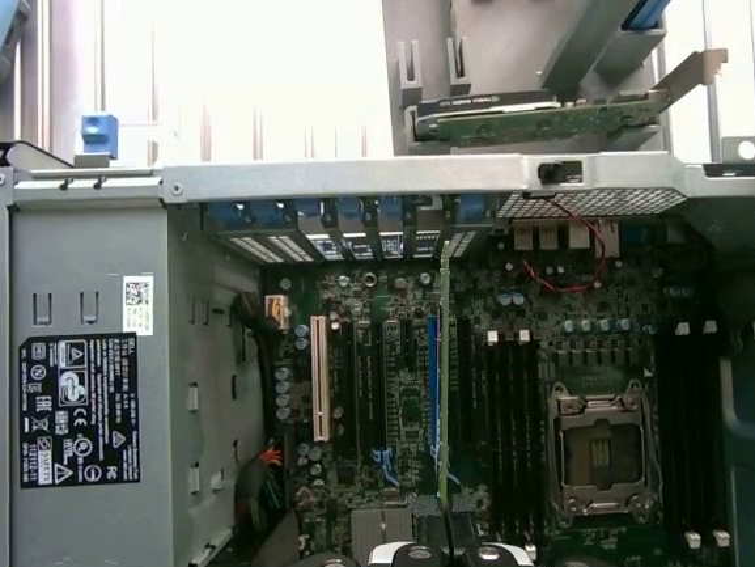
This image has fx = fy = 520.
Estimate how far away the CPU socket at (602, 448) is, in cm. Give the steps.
Real size ≈ 8.3 cm
Edges: (600, 396), (606, 514)
Apparent size = sqrt((606 - 600)^2 + (514 - 396)^2) = 118 px
Depth = focal length * real size / apparent size = 520 * 8.3 / 118 = 36.6 cm
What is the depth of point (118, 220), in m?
0.222
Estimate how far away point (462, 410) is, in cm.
36.6
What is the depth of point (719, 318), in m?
0.367
